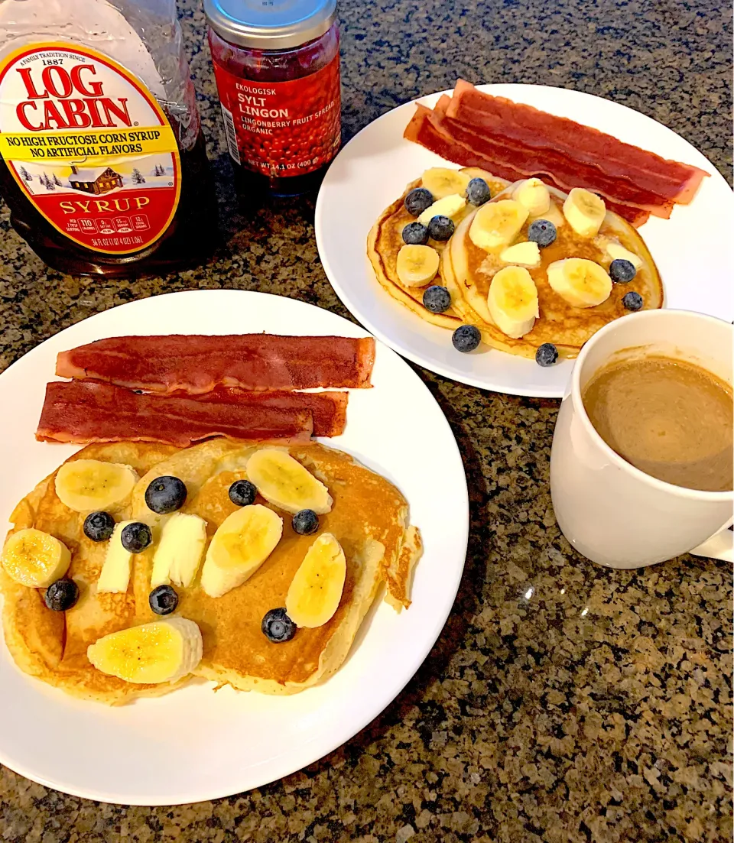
> the depth at the banana slice at 149,652?
438 millimetres.
> In the real world which is larger: the turkey bacon strip at 222,361 or the banana slice at 149,652?
The turkey bacon strip.
> How far does the camera sit from the jam jar label at 282,121?
549 millimetres.
> What gripper opening do I need for the jam jar label at 282,121?
68 millimetres.
> How wide should I open the fingers to get around the turkey bacon strip at 222,361?
27 millimetres.
> How wide is the banana slice at 149,652 where the fingers would close on it?
28 millimetres.
